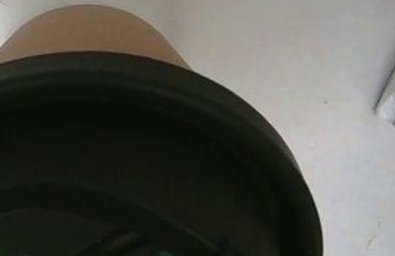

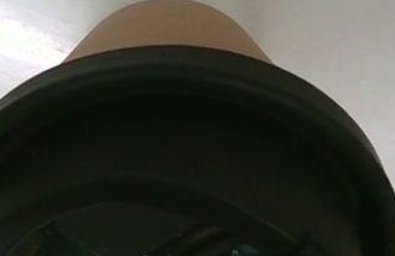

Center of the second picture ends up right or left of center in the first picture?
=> left
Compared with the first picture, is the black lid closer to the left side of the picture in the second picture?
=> no
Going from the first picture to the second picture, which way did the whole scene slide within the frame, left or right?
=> right
